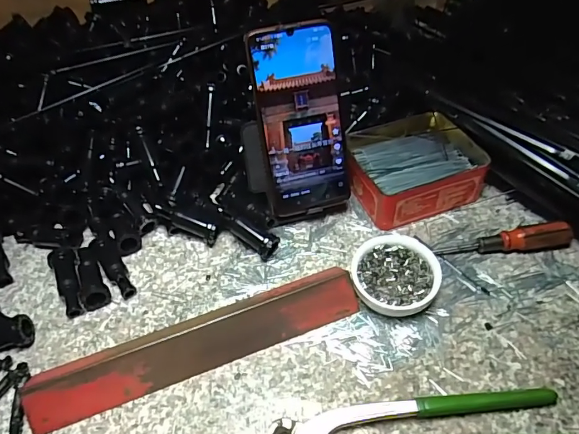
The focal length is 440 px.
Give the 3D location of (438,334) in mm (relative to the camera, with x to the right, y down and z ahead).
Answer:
(119, 94, 351)

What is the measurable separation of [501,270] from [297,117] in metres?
0.23

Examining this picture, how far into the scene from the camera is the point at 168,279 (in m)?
0.41

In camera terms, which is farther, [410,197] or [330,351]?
[410,197]

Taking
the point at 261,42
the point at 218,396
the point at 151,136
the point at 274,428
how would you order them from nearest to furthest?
the point at 274,428 → the point at 218,396 → the point at 261,42 → the point at 151,136

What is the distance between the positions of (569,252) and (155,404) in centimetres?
37.9

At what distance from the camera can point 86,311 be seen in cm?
38.3

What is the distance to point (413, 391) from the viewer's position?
323 mm

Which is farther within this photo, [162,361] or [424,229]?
[424,229]

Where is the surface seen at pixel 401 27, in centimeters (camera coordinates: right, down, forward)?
(14.6, -24.9, 57.4)

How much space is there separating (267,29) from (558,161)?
0.28 m

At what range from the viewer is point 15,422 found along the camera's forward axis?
1.041 ft

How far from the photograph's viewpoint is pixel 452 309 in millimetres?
367

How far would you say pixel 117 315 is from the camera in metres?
0.38

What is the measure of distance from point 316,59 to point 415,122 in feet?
0.55

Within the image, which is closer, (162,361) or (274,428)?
(274,428)

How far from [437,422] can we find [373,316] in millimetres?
90

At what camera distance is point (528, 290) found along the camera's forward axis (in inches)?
14.74

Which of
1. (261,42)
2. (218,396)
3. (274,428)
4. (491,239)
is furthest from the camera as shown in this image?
(491,239)

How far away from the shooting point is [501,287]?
1.241 ft

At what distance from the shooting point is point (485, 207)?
0.44 meters

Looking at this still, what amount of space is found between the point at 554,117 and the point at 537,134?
0.02 meters

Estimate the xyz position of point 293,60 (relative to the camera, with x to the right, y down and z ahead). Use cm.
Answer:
(0.4, -13.4, 37.3)
